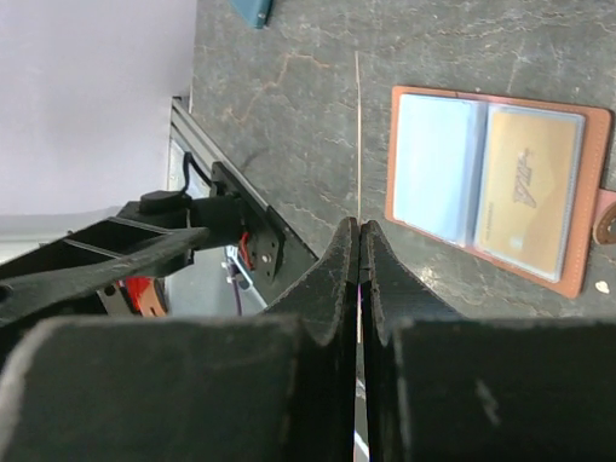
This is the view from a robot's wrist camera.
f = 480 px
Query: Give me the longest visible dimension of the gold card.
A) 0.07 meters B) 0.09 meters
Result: B) 0.09 meters
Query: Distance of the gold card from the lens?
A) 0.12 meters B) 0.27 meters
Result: B) 0.27 meters
